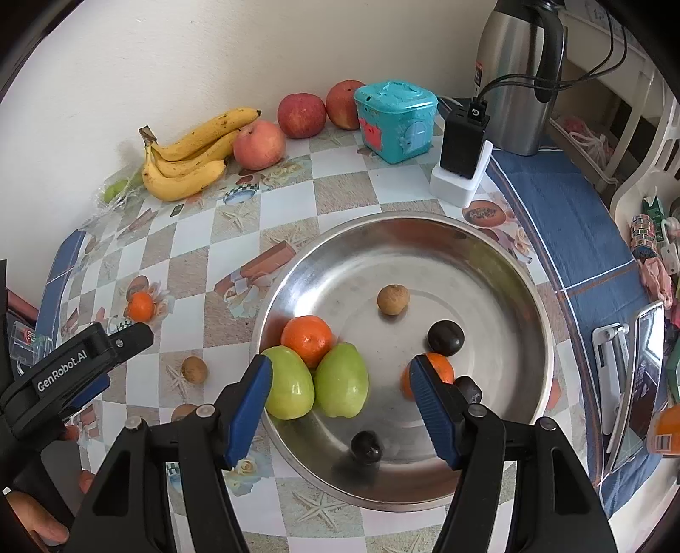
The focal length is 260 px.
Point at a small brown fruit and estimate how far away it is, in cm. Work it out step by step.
Pixel: (393, 298)
Opposite edges: (377, 300), (409, 300)
Size in pixels = 409 − 377 = 32 px
Physical size ≈ 2.5 cm
Depth = focal length × physical size ÷ size in pixels = 260 × 2.5 ÷ 32 = 20.3 cm
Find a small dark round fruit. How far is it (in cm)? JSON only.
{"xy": [445, 334], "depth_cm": 17.8}
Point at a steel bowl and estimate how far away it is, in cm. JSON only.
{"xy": [459, 275], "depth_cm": 21.4}
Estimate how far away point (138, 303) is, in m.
0.24
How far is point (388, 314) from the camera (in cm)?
20.4
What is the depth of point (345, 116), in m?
0.31
